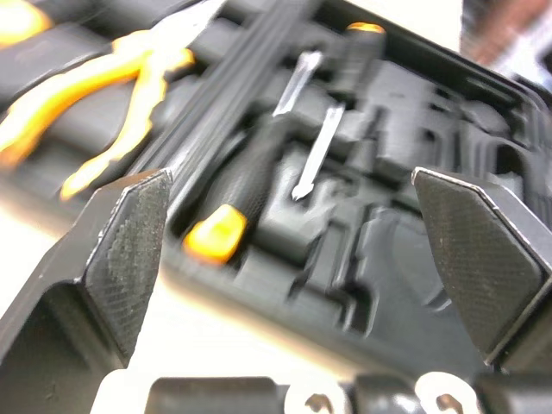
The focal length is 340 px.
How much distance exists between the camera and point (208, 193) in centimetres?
15.4

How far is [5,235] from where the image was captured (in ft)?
0.424

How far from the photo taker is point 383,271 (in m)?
0.158

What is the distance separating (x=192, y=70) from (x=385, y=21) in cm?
15.0

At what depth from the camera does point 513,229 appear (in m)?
0.062

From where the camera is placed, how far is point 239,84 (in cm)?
19.1

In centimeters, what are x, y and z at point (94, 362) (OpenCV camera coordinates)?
(-3.4, 2.9, 6.3)

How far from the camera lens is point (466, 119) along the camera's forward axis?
0.240m

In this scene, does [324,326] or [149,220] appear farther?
[324,326]

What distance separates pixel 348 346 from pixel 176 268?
0.077 m

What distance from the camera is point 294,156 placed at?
180 mm

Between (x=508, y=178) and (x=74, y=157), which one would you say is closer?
(x=74, y=157)

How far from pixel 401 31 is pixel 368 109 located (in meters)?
0.084

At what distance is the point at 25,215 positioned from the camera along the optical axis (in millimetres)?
134

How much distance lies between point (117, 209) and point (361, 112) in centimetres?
17.6

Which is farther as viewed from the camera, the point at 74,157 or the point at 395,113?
the point at 395,113

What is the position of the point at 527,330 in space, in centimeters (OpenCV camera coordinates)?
(4.6, 2.3, 6.0)

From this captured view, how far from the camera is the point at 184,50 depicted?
0.198 metres

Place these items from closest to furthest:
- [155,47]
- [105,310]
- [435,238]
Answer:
[105,310] < [435,238] < [155,47]

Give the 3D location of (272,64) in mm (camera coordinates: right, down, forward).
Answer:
(-2, -89, 211)

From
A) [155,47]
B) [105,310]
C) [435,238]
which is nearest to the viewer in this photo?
[105,310]

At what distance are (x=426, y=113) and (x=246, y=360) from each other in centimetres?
19.5

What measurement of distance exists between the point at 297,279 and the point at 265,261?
1.6 cm
